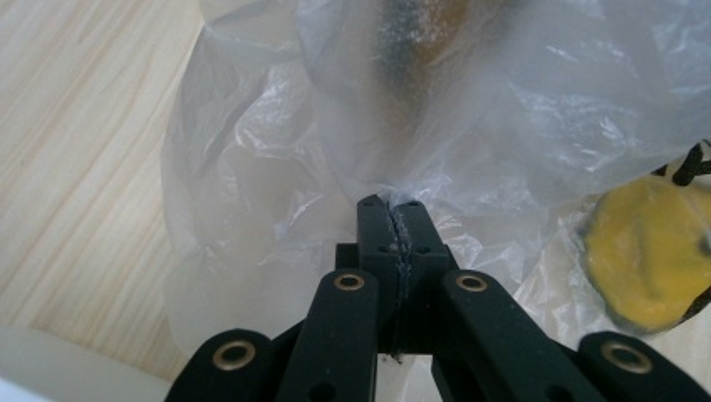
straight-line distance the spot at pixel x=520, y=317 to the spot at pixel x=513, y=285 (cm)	11.3
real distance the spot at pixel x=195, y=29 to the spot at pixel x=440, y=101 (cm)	16.7
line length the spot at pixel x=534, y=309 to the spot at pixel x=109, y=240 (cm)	20.4
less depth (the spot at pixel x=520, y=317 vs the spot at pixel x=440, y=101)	spot at pixel x=520, y=317
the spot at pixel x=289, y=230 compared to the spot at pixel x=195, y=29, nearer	spot at pixel x=289, y=230
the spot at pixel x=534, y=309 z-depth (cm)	16.0
